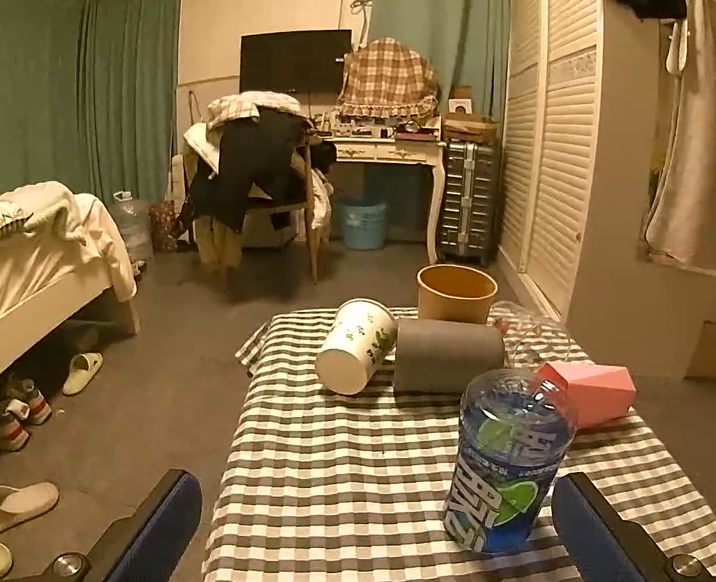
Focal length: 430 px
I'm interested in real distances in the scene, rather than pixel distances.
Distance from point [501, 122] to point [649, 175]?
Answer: 1.58 meters
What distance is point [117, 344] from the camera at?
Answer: 1.53 meters
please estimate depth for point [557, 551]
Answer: 0.23 meters
